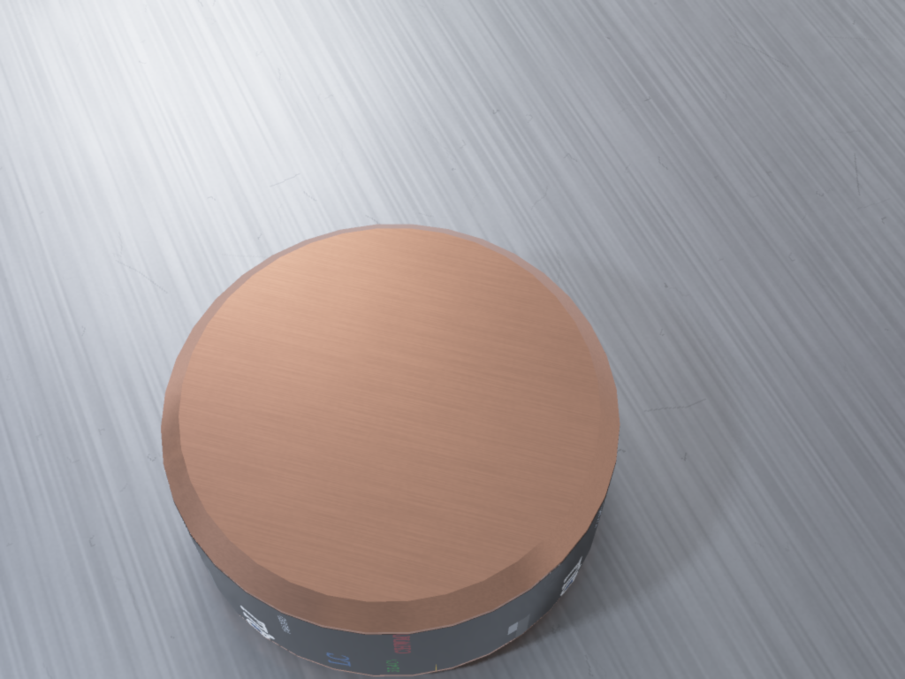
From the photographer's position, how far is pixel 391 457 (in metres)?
0.21

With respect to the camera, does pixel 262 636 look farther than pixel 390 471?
Yes

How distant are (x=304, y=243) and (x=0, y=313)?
0.08 m

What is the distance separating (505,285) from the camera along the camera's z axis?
0.23 metres

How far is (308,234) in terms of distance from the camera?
0.925 feet

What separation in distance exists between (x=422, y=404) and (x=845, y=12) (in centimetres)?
17.9

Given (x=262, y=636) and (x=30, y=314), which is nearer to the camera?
(x=262, y=636)

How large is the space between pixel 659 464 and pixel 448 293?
0.197 feet

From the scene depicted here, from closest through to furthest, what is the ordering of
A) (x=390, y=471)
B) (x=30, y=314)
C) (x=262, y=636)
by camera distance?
(x=390, y=471) → (x=262, y=636) → (x=30, y=314)

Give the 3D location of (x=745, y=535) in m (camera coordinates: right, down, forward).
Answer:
(0.060, 0.040, 0.244)

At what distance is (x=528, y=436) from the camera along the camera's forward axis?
0.22 metres

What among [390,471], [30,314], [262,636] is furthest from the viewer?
[30,314]

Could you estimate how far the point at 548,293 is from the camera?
0.761 ft

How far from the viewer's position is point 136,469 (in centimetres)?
25.1

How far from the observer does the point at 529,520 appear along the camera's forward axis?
20.8 centimetres

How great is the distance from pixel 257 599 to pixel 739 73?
0.612 feet

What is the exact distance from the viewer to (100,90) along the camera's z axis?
0.998 feet

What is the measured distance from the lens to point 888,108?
0.30 meters

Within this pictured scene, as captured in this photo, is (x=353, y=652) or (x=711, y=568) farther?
(x=711, y=568)

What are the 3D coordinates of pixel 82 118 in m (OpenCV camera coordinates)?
(-0.092, -0.055, 0.300)

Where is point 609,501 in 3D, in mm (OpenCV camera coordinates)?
(32, 33, 248)

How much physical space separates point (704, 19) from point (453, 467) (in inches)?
6.48

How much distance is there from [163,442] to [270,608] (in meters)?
0.04
